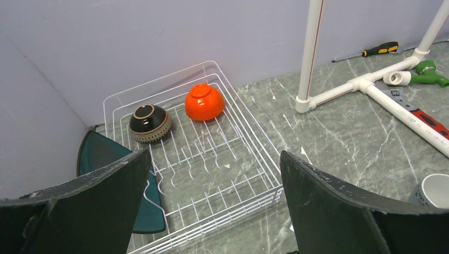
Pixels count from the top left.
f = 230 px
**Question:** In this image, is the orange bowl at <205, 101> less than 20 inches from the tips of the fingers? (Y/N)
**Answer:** Y

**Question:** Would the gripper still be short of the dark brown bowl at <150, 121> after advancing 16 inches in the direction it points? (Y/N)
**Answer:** N

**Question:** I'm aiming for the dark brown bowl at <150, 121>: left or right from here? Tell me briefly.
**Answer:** For the dark brown bowl at <150, 121>, it's left.

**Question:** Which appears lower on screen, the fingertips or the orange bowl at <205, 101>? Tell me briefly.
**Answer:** The fingertips are lower in the shot.

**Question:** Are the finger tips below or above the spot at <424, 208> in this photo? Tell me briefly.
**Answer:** The finger tips appear above the spot at <424, 208> in the photo.

